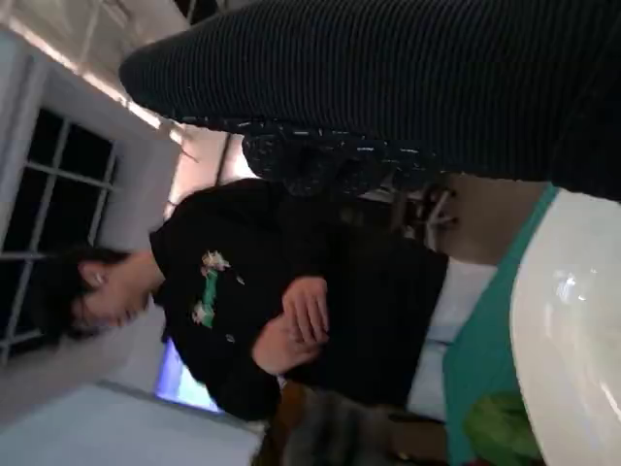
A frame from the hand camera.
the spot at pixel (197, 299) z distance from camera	0.749m.
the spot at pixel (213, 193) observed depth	0.802m.
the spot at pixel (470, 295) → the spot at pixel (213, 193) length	0.534m.
